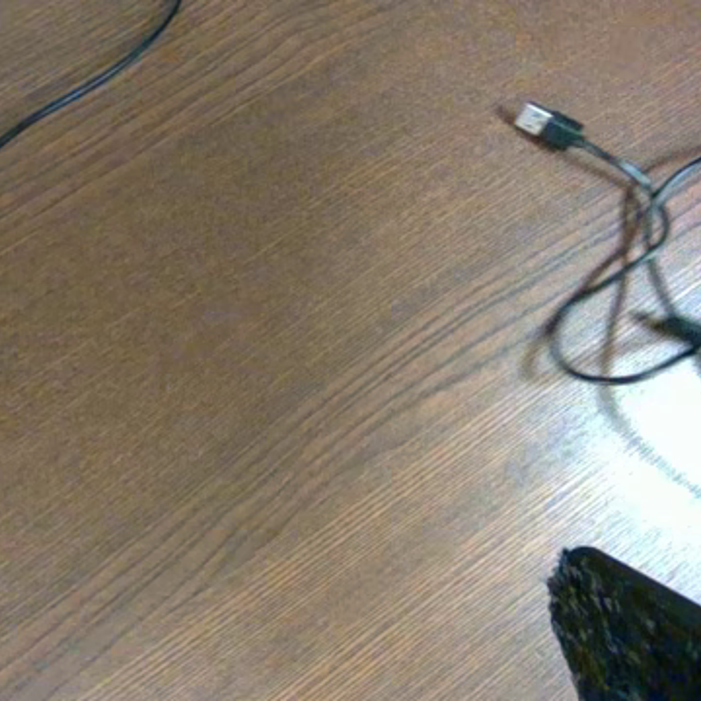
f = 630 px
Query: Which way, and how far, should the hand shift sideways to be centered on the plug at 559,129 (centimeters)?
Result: right: 14.2 cm
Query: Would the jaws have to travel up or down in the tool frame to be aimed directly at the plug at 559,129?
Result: up
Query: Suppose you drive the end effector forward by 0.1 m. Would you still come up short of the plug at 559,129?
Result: yep
